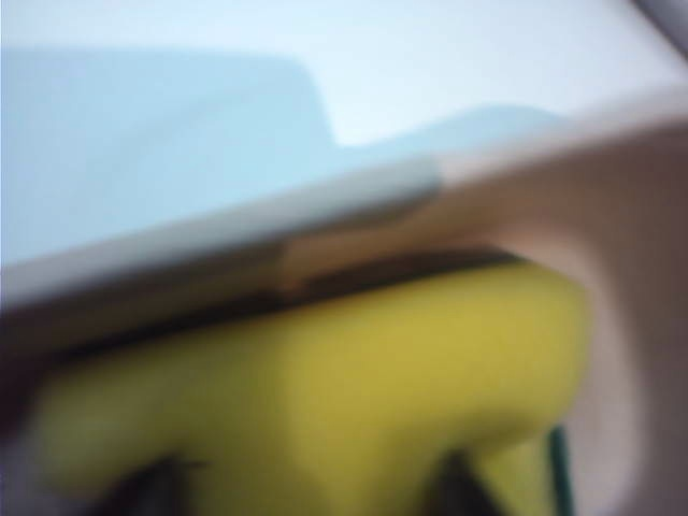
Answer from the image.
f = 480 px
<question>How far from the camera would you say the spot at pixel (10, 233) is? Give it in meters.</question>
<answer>0.093 m</answer>
